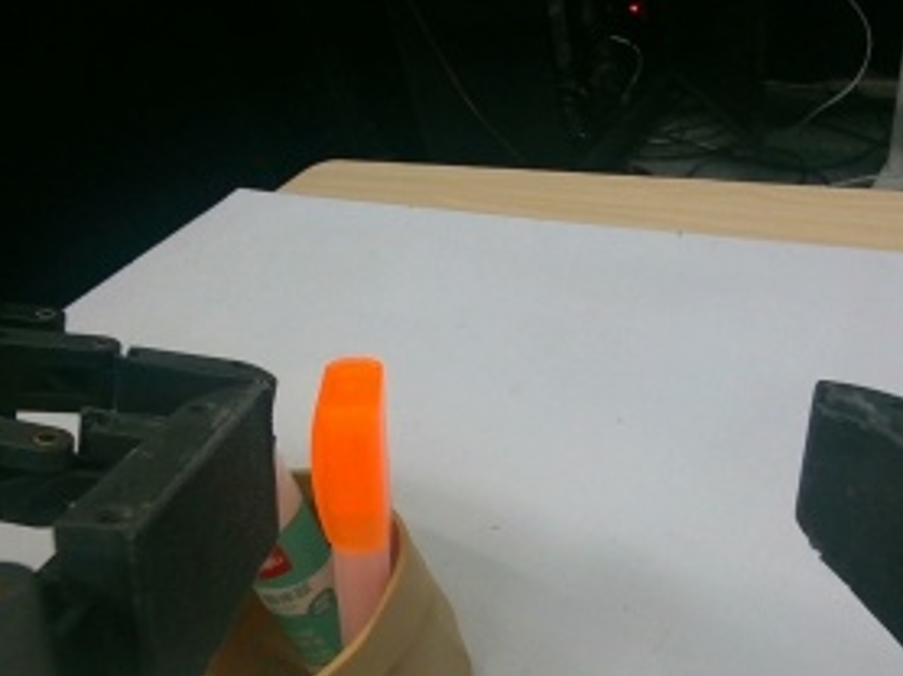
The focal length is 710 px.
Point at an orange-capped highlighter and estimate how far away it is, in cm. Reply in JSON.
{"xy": [345, 437], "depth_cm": 14.7}
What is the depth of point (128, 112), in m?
1.176
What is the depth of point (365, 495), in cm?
15.4
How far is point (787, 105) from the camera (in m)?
1.751
